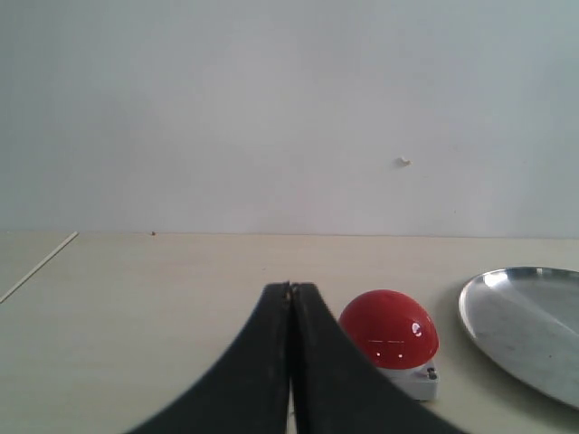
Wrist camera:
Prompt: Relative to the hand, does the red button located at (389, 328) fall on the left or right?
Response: Right.

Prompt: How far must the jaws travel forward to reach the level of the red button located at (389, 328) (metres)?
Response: 0.229 metres.

